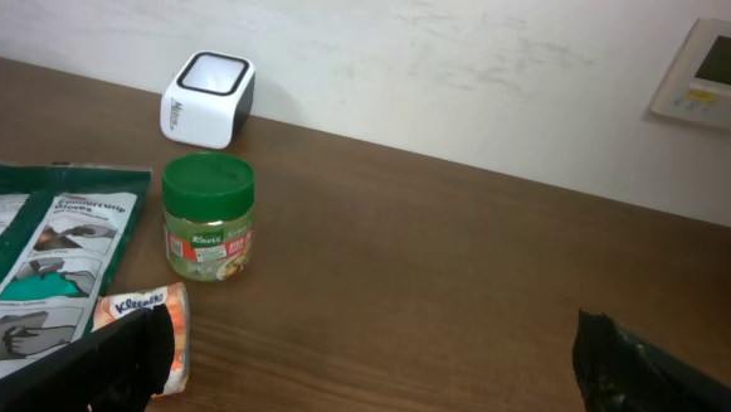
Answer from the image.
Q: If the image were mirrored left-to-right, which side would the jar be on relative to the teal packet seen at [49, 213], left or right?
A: left
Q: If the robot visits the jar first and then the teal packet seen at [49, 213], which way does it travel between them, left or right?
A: left
